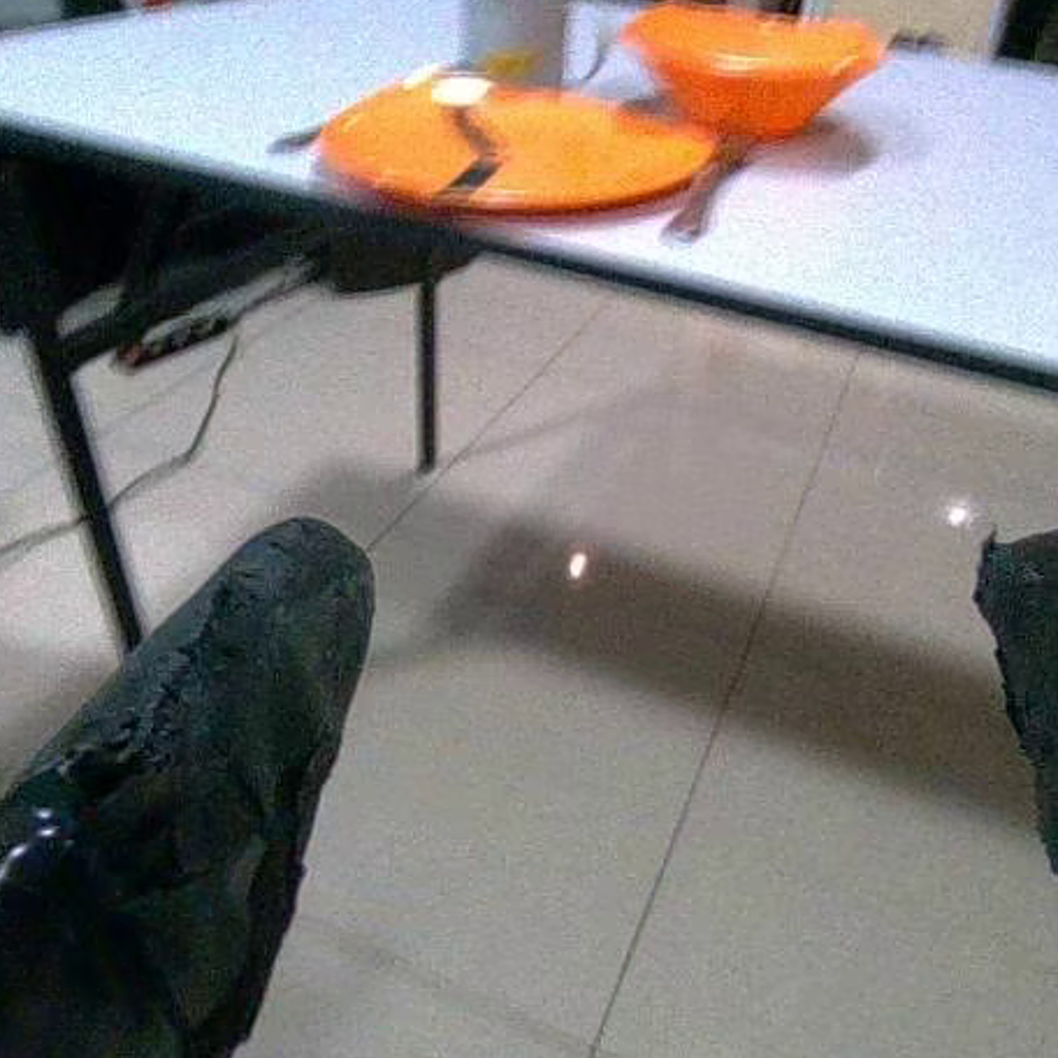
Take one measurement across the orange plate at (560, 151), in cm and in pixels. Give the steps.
True size ~ 22.1 cm
Endpoints: (321, 141), (706, 158)
Size in the image = sqrt((706 - 321)**2 + (158 - 141)**2) = 385 px
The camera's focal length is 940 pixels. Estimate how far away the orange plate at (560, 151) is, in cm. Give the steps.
Depth = focal length * true size / size in the image = 940 * 22.1 / 385 = 54.0 cm
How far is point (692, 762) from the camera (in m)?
1.015
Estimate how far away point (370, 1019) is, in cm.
79.2
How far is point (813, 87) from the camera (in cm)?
59.3
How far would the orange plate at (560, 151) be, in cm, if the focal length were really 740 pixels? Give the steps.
Depth = focal length * true size / size in the image = 740 * 22.1 / 385 = 42.5 cm
